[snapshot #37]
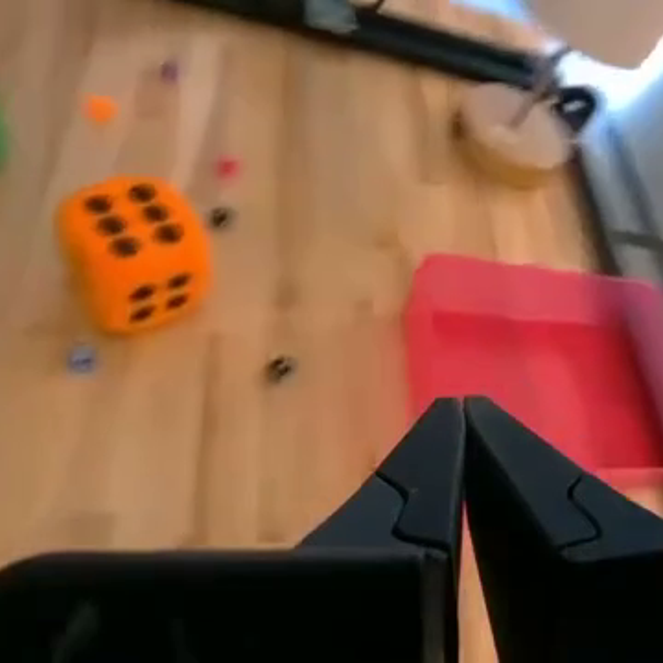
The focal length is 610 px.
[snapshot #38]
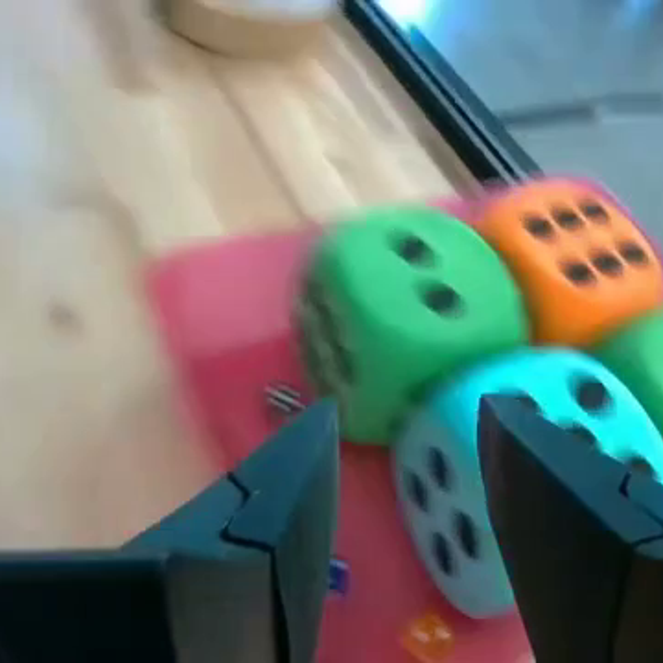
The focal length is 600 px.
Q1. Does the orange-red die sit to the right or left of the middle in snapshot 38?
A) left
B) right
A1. B)

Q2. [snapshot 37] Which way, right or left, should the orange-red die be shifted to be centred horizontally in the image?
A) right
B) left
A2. A)

